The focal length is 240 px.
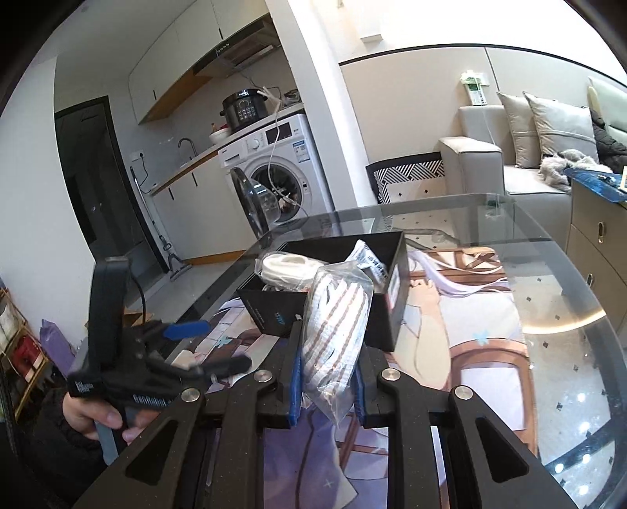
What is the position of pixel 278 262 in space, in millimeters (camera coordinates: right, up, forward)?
(-57, 11, 288)

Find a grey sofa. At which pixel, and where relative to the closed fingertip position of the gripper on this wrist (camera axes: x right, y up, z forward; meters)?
[509, 157], offset (1.129, 0.735, 0.893)

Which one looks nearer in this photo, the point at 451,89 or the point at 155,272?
the point at 451,89

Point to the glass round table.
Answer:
(557,296)

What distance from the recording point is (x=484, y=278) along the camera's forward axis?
10.24 inches

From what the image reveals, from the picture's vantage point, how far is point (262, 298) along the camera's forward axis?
0.256 meters

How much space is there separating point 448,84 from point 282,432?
179.9 centimetres

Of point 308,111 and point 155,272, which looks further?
point 155,272

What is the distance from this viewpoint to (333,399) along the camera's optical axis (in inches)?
3.47

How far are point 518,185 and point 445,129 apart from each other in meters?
0.755

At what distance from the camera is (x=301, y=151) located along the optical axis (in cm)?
111.4

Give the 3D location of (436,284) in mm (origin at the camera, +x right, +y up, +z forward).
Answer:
(142, -17, 284)

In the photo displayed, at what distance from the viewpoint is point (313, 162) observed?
1140 mm

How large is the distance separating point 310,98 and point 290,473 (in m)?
1.312

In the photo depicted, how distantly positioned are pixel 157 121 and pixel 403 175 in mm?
2552

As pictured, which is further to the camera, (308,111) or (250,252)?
(308,111)

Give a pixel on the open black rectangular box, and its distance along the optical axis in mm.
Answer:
(394,296), 218 mm

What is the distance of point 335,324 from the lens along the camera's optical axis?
99 millimetres

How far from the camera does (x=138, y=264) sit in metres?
2.495

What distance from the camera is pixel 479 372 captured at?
0.165m

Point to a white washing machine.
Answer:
(282, 175)
